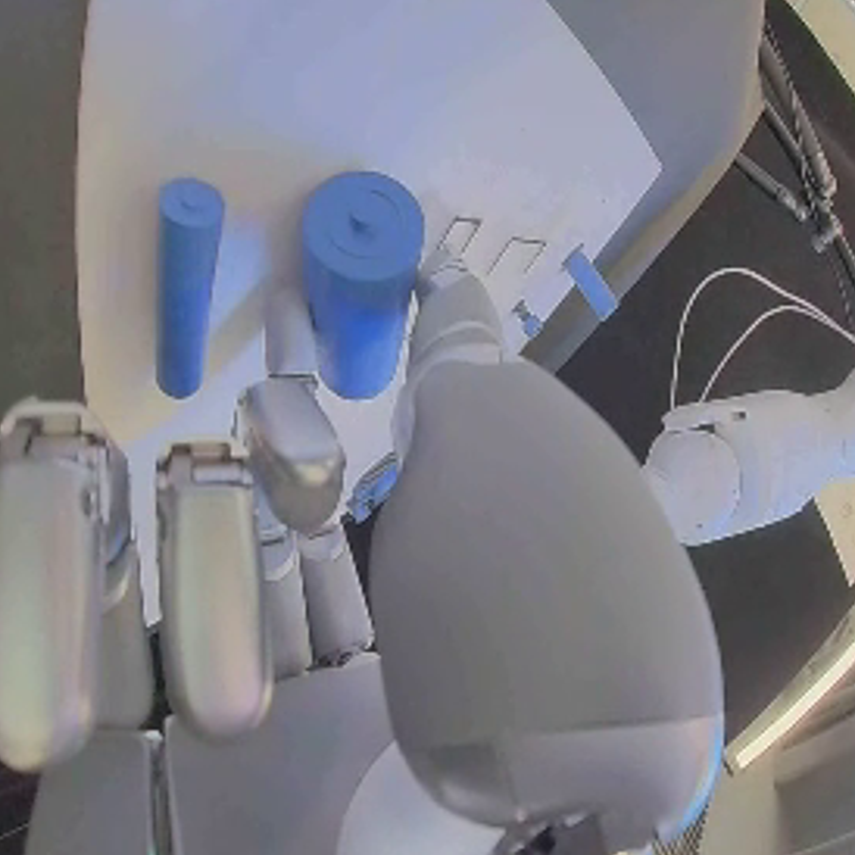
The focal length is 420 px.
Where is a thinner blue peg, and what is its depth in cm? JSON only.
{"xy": [188, 279], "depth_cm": 8.4}
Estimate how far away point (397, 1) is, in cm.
8.0
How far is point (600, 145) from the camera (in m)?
0.19
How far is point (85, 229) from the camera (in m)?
0.07
